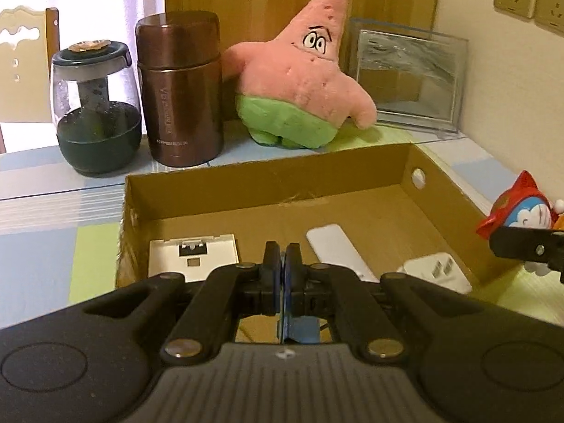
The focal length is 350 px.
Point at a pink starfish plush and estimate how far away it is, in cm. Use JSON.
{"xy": [295, 96], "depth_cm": 43.9}
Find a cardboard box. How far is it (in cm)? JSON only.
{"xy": [362, 190], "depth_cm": 43.0}
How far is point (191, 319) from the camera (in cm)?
7.0
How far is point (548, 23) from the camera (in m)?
0.377
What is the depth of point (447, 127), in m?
0.572
